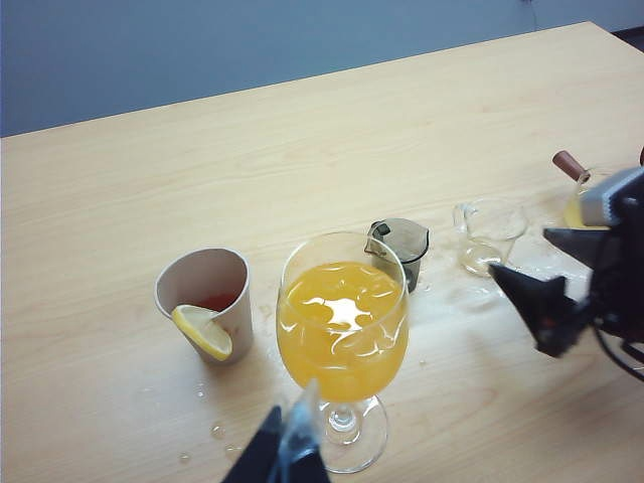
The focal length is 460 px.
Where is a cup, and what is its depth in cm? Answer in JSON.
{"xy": [488, 223], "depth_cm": 52.8}
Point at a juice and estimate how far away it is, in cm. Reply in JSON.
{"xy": [343, 329], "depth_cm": 22.2}
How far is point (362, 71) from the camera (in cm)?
76.4
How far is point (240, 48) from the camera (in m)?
1.77
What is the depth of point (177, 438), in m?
0.38
